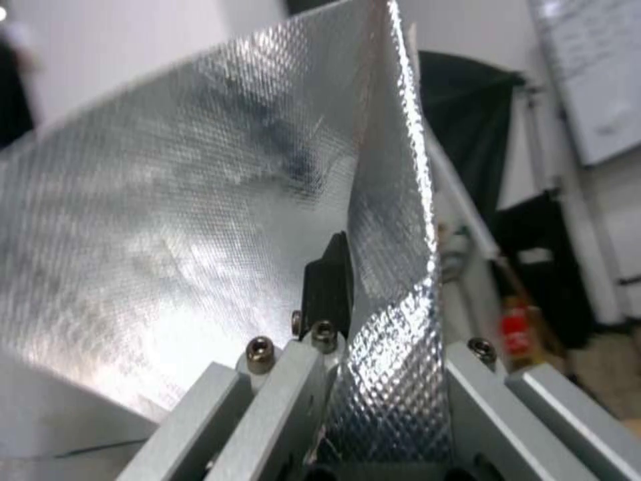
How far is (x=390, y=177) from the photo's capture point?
0.081m

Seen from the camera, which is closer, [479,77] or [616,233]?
[479,77]

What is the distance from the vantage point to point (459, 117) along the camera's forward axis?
3.709 feet

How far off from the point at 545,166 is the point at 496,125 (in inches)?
55.53

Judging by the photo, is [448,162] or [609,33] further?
[609,33]

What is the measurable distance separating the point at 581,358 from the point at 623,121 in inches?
44.89

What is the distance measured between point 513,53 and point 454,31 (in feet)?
1.415

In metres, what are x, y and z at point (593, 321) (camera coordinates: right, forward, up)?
(1.814, 2.147, -0.396)

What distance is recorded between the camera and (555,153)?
2.146m

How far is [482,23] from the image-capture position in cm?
227.7

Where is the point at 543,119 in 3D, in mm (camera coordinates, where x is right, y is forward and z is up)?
(1451, 2108, 604)

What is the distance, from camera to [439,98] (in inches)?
45.26

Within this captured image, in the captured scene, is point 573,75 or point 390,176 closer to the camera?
point 390,176

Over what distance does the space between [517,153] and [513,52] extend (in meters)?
0.518

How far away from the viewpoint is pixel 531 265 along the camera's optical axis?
2.307m

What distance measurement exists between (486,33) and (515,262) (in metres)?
1.250

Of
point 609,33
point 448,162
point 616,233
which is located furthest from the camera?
point 616,233

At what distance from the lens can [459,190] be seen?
3.571ft

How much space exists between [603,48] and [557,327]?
135.5cm

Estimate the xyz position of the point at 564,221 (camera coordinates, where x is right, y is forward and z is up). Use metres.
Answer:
(1.619, 2.144, 0.103)

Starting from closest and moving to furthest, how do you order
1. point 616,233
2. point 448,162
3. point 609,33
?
point 448,162 → point 609,33 → point 616,233

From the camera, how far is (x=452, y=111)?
3.731 feet

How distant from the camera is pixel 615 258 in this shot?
2081mm
